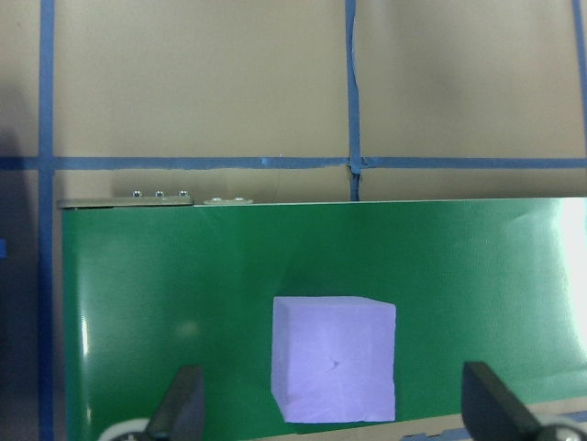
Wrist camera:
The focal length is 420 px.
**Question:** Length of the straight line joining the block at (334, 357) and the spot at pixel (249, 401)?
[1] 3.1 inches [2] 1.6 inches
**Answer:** 1

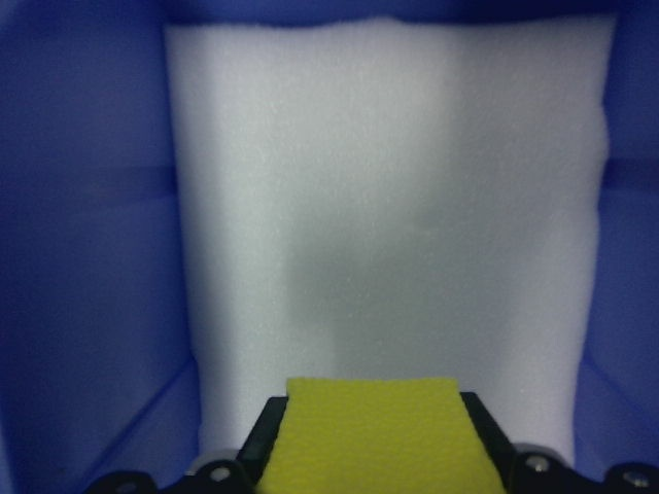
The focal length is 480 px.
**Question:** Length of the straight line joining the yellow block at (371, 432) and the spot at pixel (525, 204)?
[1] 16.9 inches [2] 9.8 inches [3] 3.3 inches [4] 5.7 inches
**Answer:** 4

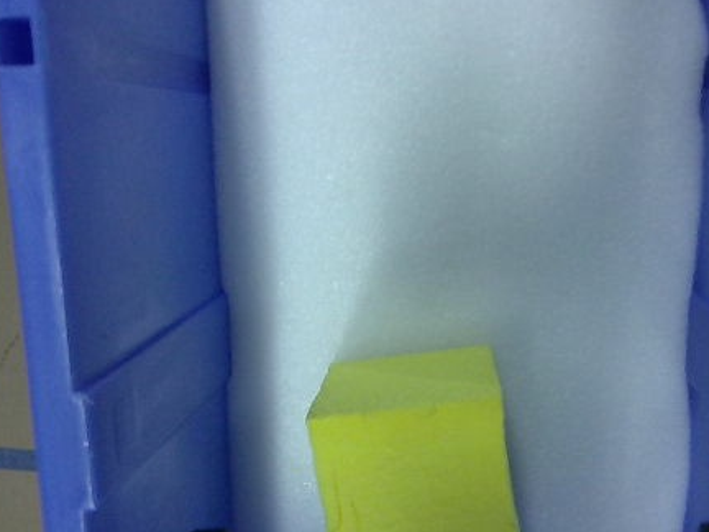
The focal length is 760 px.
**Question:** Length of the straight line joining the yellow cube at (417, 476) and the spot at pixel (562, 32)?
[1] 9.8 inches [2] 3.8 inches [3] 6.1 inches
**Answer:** 3

